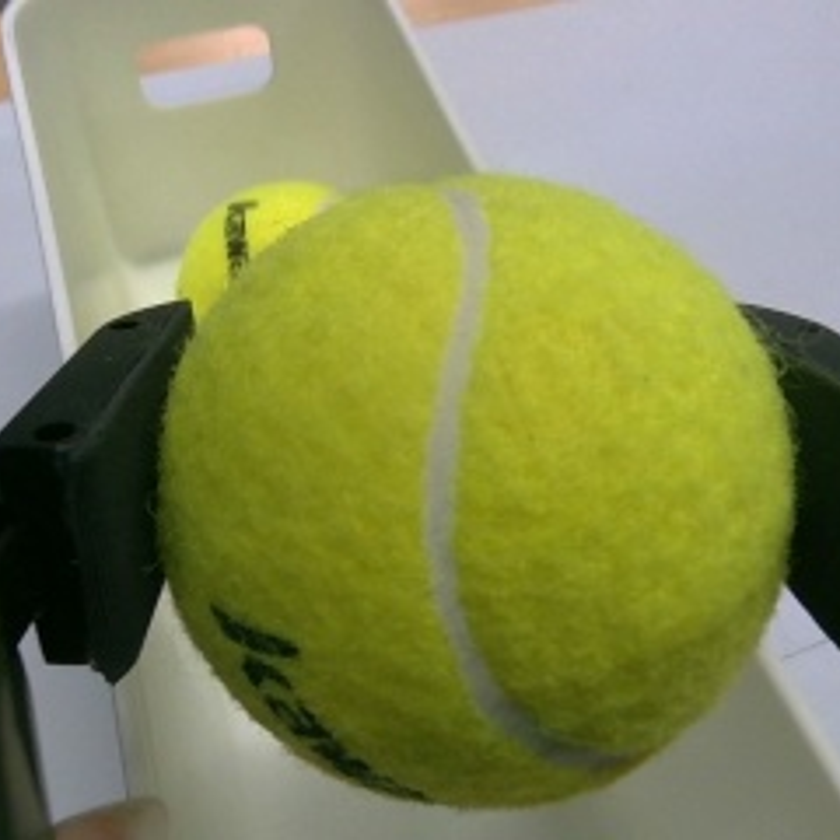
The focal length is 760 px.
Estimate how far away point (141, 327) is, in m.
0.098
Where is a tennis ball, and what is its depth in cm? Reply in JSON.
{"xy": [267, 208], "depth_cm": 20.1}
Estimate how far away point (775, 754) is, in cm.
11.4
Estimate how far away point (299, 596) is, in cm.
6.9
